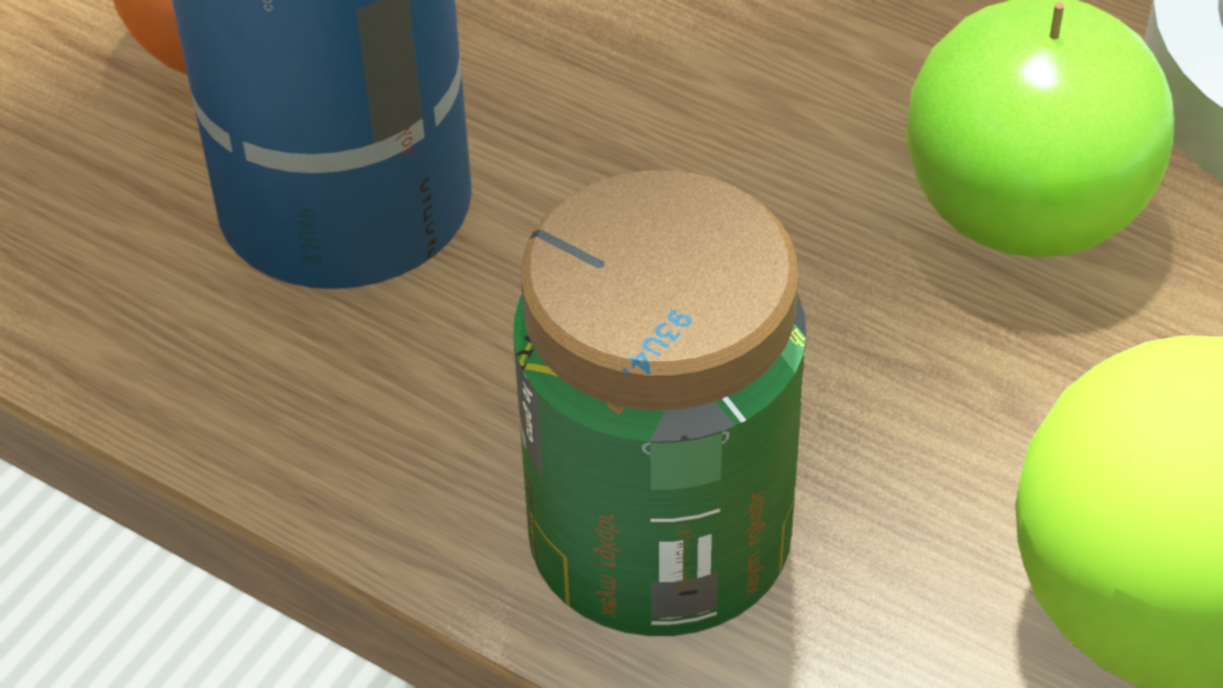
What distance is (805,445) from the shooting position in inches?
22.57

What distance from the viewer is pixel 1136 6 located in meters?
0.676

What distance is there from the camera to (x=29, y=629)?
1.568 meters

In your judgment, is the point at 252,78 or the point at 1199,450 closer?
the point at 1199,450

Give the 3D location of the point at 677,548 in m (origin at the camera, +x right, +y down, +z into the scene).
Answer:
(0.014, 0.044, 0.505)

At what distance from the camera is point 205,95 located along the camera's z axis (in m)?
0.566

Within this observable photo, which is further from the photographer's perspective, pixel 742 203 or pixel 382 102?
pixel 382 102

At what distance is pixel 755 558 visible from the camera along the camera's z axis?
52.2cm

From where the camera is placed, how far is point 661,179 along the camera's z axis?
0.497 meters

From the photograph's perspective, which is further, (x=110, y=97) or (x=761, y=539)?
(x=110, y=97)

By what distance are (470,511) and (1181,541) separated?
0.568ft

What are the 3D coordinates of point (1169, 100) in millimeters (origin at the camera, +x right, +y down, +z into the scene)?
(140, -61, 587)

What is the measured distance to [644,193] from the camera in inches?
19.45

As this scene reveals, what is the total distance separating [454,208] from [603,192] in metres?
0.119

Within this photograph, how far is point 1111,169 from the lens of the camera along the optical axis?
0.571 m

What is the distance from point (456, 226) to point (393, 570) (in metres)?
0.104

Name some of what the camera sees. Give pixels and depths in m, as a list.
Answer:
- jar (659, 400): 0.470 m

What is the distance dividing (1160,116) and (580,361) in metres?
0.190
